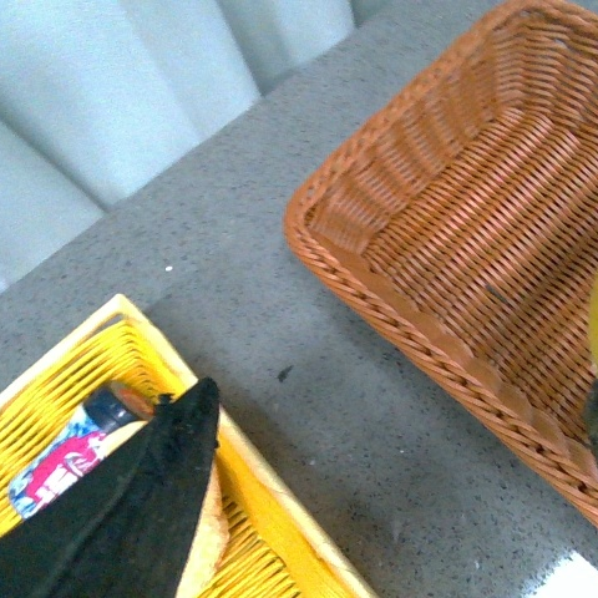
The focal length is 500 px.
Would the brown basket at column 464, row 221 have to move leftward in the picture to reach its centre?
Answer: yes
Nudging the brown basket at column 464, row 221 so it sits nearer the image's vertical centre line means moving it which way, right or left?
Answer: left
